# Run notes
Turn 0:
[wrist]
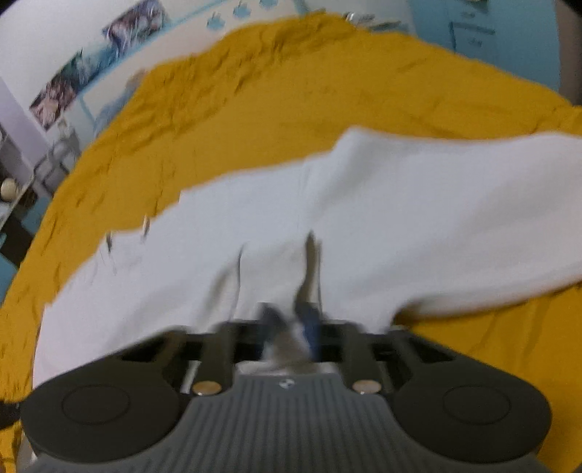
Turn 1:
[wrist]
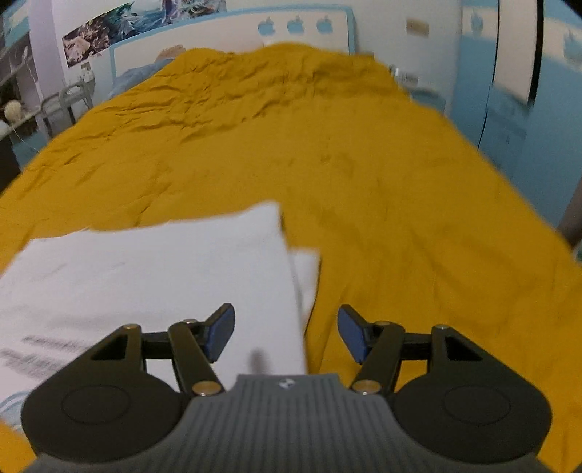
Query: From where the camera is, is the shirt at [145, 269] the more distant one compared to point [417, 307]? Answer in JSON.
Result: {"estimate": true}
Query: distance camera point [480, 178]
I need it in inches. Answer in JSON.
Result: {"estimate_in": 15.5}
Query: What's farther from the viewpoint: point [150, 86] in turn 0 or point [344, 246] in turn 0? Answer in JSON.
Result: {"estimate": "point [150, 86] in turn 0"}
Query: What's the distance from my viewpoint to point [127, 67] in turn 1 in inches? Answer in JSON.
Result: {"estimate_in": 50.3}
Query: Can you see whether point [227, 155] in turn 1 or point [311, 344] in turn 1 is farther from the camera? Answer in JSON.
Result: {"estimate": "point [227, 155] in turn 1"}
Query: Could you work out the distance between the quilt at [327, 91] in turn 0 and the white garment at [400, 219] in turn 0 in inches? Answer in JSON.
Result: {"estimate_in": 13.1}
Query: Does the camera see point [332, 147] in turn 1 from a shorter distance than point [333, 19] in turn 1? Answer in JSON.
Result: {"estimate": true}
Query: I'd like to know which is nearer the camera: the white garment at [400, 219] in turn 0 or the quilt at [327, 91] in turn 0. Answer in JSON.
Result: {"estimate": "white garment"}
